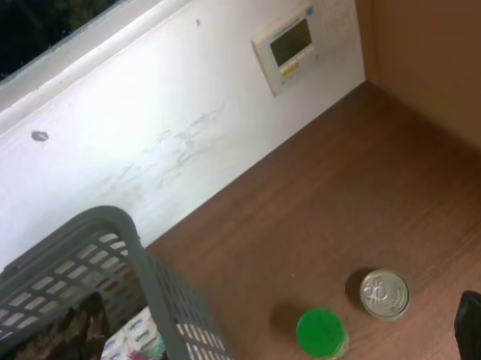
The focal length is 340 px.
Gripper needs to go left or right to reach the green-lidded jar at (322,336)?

right

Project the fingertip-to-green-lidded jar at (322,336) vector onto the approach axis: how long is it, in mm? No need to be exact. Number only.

269

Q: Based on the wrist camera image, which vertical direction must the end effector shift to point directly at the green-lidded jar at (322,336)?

down

